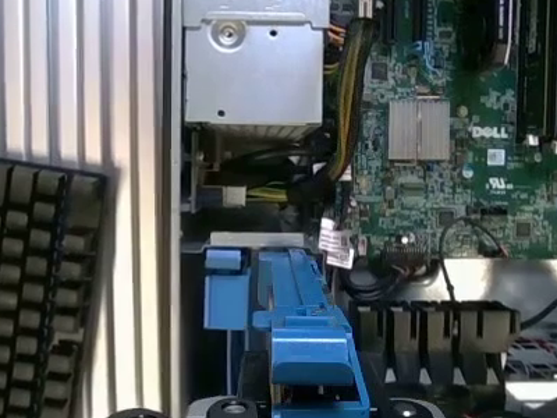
> Tell me how far into the scene the spot at pixel x=408, y=367 sits, measured from the camera.
33.4 centimetres.
> depth of the spot at pixel x=529, y=399
33.6 centimetres.
> Depth-wise, the spot at pixel x=276, y=66 or the spot at pixel x=415, y=251: which comes first?
The spot at pixel x=276, y=66.
> Estimate how far from the lens the spot at pixel x=390, y=231 is.
40.8 centimetres.
